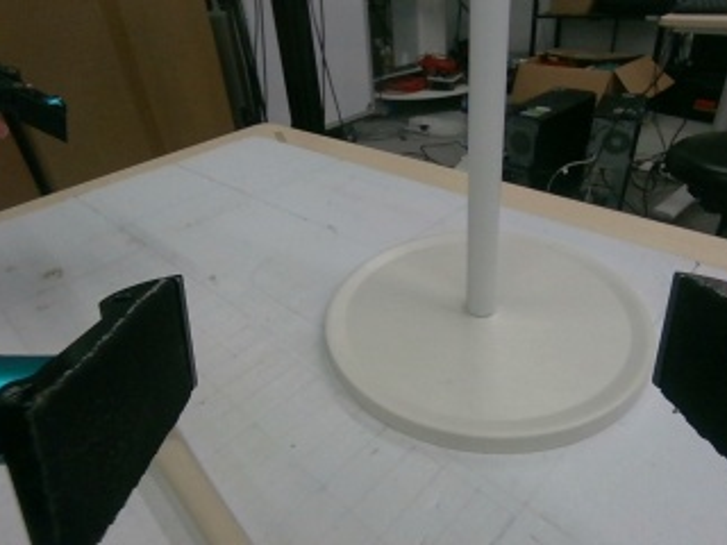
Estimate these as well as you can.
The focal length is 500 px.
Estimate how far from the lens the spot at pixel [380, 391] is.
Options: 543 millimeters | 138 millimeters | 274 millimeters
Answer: 274 millimeters
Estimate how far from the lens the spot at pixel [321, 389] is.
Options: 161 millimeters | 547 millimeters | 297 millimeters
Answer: 297 millimeters
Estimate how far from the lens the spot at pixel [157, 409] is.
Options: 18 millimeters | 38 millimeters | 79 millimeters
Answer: 79 millimeters
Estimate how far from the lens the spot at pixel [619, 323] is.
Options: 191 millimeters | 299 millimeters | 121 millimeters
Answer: 299 millimeters
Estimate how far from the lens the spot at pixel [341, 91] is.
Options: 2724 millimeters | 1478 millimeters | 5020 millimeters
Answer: 2724 millimeters
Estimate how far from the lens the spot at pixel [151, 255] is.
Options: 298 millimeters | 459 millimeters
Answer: 459 millimeters
